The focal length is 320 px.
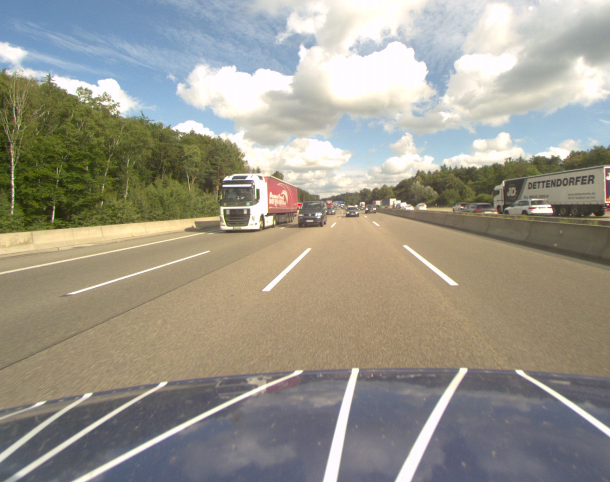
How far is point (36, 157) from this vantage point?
37.0m

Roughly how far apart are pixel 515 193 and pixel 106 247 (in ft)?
118

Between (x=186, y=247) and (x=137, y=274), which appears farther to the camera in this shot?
(x=186, y=247)

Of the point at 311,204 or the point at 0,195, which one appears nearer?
the point at 311,204

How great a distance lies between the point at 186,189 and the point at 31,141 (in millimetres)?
31351

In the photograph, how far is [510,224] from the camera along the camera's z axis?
11613mm

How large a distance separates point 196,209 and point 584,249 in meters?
69.7

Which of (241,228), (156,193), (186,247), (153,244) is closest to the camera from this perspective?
(186,247)

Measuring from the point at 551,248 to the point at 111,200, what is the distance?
4705 cm

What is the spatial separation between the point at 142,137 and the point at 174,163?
29135 mm

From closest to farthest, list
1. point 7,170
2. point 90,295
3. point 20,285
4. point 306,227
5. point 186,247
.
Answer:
1. point 90,295
2. point 20,285
3. point 186,247
4. point 306,227
5. point 7,170

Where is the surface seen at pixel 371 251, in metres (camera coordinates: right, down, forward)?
(2.43, 0.35, 11.25)

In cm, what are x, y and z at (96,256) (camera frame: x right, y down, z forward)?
(-772, 49, 1378)

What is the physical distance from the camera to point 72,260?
43.0ft

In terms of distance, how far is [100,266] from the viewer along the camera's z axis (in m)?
11.3

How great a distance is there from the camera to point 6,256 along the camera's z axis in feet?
45.4

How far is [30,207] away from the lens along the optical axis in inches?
1509

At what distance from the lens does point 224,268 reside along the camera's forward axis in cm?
956

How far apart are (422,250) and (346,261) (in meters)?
3.05

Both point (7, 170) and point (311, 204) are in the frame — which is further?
point (7, 170)

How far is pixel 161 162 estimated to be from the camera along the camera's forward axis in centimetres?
7653

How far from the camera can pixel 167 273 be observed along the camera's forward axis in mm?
9390

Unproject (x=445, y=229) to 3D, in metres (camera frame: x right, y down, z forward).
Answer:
(8.52, -0.68, 18.14)
